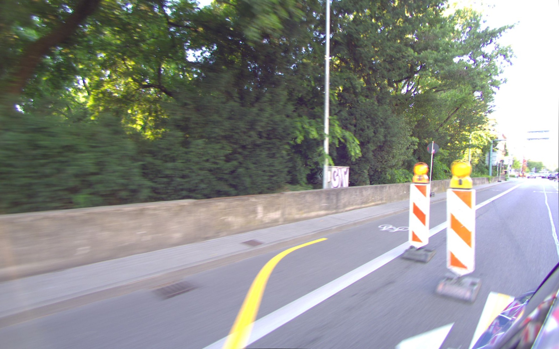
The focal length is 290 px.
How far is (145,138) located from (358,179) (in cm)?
912

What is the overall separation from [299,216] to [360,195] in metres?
3.51

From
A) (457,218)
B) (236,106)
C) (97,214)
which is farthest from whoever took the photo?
(457,218)

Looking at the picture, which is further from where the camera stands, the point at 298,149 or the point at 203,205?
the point at 298,149

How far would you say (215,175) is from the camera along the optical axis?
8093 millimetres

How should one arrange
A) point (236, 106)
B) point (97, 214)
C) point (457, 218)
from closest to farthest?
point (97, 214) < point (236, 106) < point (457, 218)

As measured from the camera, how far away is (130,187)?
18.1ft

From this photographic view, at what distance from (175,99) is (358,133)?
7763 millimetres

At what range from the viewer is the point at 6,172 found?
435 cm

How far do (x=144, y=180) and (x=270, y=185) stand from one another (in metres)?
3.93

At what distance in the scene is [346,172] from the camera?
1167 cm

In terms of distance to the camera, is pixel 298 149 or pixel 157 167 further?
pixel 298 149

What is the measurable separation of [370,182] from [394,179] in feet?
6.03

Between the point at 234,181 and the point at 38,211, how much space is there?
4.77 m

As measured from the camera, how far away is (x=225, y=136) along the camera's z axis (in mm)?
7897

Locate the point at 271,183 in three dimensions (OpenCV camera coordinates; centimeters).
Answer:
(-13, 37, 926)

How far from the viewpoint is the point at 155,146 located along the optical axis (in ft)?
22.0

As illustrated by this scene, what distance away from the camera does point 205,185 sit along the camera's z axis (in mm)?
7402

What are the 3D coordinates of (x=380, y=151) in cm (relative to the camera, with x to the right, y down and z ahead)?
(481, -87, 1329)

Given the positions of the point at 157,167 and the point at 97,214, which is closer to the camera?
the point at 97,214

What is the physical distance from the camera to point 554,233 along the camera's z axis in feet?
23.0

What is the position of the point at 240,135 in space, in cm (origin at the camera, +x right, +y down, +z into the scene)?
(-95, -93, 775)

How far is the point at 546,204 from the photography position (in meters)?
12.9
